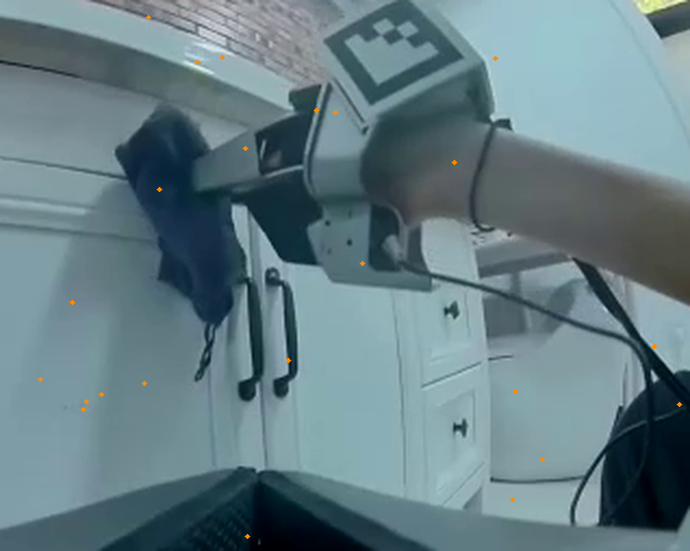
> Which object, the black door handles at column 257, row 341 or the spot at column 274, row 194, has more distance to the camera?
The black door handles at column 257, row 341.
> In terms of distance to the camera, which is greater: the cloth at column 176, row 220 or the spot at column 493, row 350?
The spot at column 493, row 350.
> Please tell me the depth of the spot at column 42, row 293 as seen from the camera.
16 centimetres.
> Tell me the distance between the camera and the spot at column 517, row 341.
107 centimetres.
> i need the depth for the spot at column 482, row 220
18 centimetres.
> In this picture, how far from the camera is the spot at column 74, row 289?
18 centimetres.
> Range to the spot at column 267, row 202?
22 centimetres.
